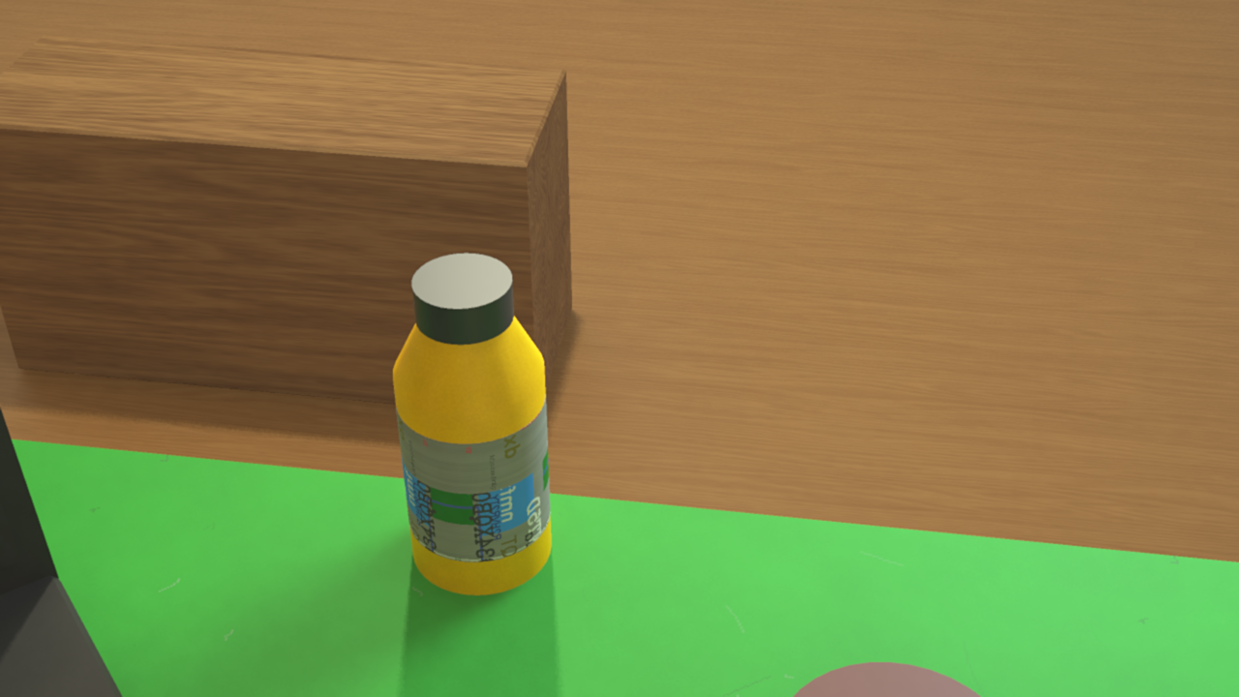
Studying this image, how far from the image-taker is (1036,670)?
472mm

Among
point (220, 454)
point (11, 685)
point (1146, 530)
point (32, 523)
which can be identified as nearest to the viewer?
point (11, 685)

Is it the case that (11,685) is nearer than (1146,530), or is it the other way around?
(11,685)

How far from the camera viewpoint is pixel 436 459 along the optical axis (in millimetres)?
467

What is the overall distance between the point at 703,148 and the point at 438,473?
2.18 m

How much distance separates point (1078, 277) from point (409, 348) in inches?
77.66

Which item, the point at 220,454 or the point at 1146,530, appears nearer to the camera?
the point at 1146,530

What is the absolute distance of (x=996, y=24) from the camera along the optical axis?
3019mm

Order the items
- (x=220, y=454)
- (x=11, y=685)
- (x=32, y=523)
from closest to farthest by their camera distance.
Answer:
(x=11, y=685), (x=32, y=523), (x=220, y=454)

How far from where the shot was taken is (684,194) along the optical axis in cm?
248.5

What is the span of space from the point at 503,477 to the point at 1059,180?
2.21m

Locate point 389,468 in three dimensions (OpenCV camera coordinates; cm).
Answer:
(-29.2, 15.2, 193.2)

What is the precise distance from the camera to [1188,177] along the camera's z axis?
8.282ft

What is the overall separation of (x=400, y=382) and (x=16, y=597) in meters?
0.14

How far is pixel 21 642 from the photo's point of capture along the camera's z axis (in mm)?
466

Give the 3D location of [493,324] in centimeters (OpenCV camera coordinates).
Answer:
(-3.7, -0.7, 45.0)

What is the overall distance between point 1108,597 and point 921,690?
3.67 inches

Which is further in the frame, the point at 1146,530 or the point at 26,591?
the point at 1146,530

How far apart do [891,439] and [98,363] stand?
1.07m

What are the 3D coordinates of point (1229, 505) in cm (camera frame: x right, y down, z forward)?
(75.0, 19.3, 187.0)

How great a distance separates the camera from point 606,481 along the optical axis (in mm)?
1909

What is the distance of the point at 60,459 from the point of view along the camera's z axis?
55.5 centimetres

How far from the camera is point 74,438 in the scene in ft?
6.50
